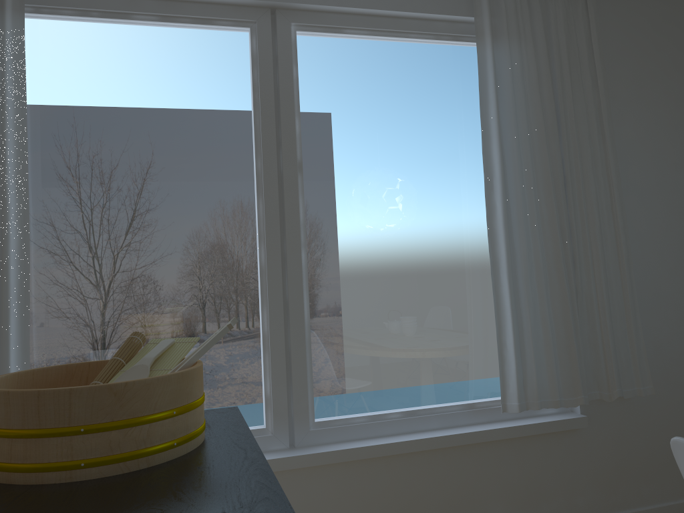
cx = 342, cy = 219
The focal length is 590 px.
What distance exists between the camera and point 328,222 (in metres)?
2.65

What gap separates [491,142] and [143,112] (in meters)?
1.56

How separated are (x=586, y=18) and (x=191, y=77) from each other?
1.98m

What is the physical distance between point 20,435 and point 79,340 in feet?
5.05

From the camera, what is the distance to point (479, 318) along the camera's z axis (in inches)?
110

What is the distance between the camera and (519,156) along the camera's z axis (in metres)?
2.74

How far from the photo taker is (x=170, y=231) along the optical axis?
2459mm

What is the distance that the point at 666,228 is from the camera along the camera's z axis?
9.97ft

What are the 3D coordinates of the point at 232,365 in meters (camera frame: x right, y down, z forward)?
(-0.46, 0.61, 2.47)

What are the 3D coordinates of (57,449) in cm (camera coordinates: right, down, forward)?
(-43, 34, 88)

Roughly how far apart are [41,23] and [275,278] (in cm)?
142

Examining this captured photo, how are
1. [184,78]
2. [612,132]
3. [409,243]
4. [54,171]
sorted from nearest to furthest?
[54,171] → [184,78] → [409,243] → [612,132]

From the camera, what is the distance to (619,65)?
308cm

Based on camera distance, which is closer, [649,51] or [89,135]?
[89,135]

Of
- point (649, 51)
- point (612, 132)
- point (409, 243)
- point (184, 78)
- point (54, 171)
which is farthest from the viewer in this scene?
point (649, 51)

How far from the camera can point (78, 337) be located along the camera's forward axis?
232 centimetres

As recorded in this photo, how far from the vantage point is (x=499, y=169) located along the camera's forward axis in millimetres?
2730

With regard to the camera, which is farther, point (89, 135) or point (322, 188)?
point (322, 188)

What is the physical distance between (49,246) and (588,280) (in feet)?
7.74

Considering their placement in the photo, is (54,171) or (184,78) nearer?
(54,171)

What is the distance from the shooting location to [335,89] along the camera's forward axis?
2.73 metres

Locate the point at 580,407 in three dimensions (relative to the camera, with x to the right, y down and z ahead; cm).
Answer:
(112, 88, 278)

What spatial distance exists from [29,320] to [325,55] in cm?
166
